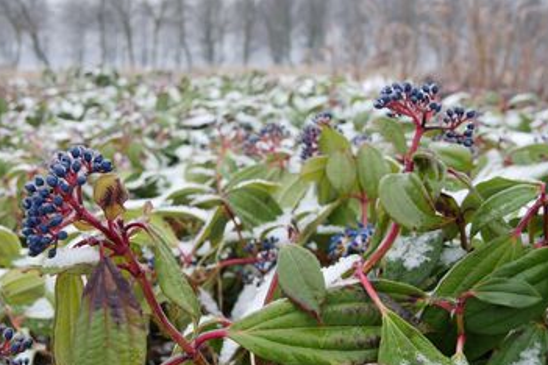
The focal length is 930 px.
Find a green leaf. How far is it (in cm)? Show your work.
Location: (311, 336)
Edges: (230, 337), (378, 328)
Span in the image = √((378 − 230)² + (337 − 328)²) = 148 px
Real span ≈ 10.5 cm
Distance from the camera = focal length × real span ÷ span in the image = 930 × 10.5 ÷ 148 = 66.0 cm
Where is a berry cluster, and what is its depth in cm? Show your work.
Location: (58, 197)
Edges: (30, 255), (88, 148)
Span in the image = √((88 − 30)² + (255 − 148)²) = 122 px
Real span ≈ 7.9 cm
Distance from the camera = focal length × real span ÷ span in the image = 930 × 7.9 ÷ 122 = 60.2 cm
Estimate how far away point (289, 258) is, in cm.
68.2
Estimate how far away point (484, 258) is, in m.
0.688
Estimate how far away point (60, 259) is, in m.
0.615
